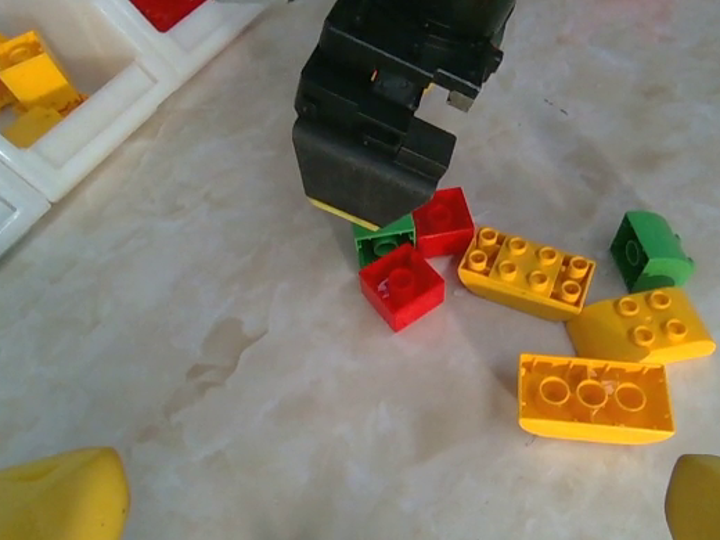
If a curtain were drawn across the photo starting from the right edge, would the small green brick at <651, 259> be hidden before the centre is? yes
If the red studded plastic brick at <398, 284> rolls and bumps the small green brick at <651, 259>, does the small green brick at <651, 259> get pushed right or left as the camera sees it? right
